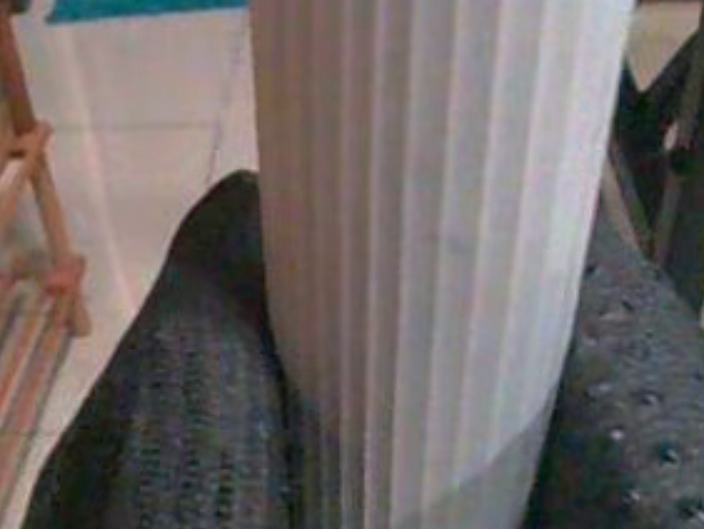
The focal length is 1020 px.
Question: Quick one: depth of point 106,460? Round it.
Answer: ~6 cm.

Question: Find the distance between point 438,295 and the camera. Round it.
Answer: ~6 cm.

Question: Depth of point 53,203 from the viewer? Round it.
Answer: ~98 cm.

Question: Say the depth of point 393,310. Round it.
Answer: ~6 cm.

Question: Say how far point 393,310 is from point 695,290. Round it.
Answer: ~49 cm.

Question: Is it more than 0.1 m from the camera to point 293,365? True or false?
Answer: False.

